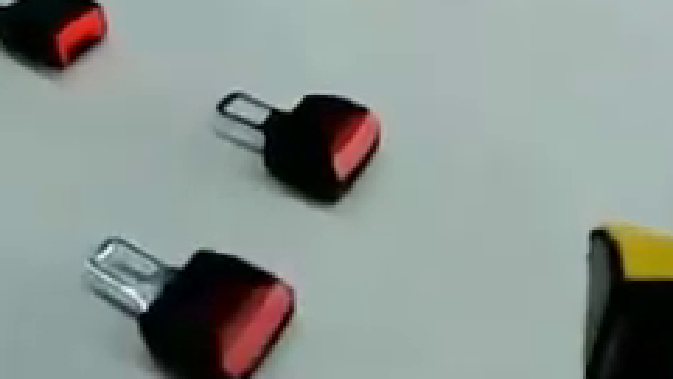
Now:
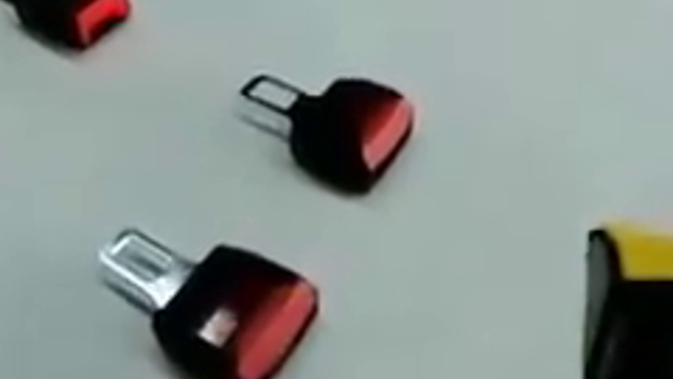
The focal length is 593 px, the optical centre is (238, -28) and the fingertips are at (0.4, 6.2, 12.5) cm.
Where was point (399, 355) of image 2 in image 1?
[373, 354]
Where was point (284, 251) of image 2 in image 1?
[262, 255]
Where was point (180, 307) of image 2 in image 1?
[163, 310]
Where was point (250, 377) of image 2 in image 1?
[233, 375]
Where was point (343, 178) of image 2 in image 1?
[315, 188]
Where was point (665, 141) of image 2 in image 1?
[633, 154]
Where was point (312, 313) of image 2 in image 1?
[288, 313]
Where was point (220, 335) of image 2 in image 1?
[203, 337]
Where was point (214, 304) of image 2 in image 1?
[196, 307]
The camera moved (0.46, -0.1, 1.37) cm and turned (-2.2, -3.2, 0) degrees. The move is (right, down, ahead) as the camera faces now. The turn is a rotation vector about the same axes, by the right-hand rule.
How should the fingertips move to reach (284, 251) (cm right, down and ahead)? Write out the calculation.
Match in image 1: (262, 255)
Lens distortion: too large to triangulate
Depth by eye ≈ 23.4 cm
Right of the camera ≈ 2.0 cm
Down from the camera ≈ 11.9 cm
Offset = (right, down, depth) - fingertips = (2.0, 11.9, 23.4) - (0.4, 6.2, 12.5) = (1.6, 5.7, 10.9) cm
Would closing now pinch that exact spot? no
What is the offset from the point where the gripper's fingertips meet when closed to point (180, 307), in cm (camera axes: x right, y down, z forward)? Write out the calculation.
Match in image 1: (163, 310)
Lens distortion: too large to triangulate
Depth by eye ≈ 18.9 cm
Right of the camera ≈ -2.1 cm
Down from the camera ≈ 12.1 cm
Offset = (right, down, depth) - fingertips = (-2.1, 12.1, 18.9) - (0.4, 6.2, 12.5) = (-2.5, 5.9, 6.4) cm
Would closing now pinch that exact spot? no
